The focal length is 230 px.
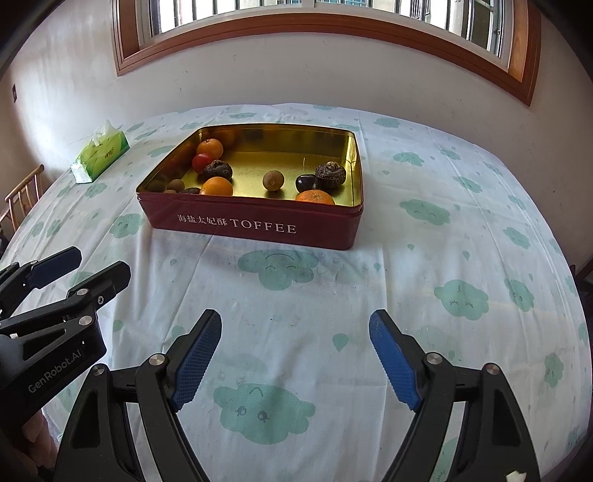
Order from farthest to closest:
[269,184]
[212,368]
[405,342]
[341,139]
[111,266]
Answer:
[341,139] → [269,184] → [212,368] → [111,266] → [405,342]

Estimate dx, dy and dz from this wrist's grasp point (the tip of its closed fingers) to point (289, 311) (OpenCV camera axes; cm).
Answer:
(-0.6, 1.0, 4.4)

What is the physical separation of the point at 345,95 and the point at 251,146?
1.405 ft

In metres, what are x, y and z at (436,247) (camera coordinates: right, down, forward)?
(0.153, -0.005, 0.214)

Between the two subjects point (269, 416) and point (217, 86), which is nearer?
point (269, 416)

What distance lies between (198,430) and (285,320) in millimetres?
109

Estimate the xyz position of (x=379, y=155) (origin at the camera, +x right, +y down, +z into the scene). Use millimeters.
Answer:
(137, -159, 334)

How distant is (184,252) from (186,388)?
0.168 meters

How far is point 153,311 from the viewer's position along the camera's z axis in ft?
0.548

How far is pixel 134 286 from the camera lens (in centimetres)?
18.1

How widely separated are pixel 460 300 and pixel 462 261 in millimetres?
52

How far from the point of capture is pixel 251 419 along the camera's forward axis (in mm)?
122

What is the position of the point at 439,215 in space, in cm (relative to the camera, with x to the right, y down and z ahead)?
(18.2, -4.7, 24.7)

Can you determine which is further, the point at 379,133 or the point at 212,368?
the point at 379,133

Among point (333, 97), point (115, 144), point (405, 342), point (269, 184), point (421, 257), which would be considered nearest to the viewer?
point (405, 342)

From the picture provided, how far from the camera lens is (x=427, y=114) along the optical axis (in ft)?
1.689

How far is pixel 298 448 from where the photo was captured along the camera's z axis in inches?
4.28

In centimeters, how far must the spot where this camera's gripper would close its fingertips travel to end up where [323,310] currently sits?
5.0

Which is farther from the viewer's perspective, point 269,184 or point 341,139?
point 341,139

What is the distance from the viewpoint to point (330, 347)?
6.09 inches

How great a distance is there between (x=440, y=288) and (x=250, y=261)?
18.0 cm

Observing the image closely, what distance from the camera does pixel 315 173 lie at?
0.292 meters

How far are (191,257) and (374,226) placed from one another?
0.617 ft

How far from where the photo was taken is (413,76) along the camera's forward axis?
443 millimetres

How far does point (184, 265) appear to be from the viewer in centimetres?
19.9

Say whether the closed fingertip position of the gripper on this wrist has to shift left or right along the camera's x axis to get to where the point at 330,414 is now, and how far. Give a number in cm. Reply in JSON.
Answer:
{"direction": "right", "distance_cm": 2.2}

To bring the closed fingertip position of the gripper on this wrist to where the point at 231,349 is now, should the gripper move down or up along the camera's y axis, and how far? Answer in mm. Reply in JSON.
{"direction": "down", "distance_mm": 35}
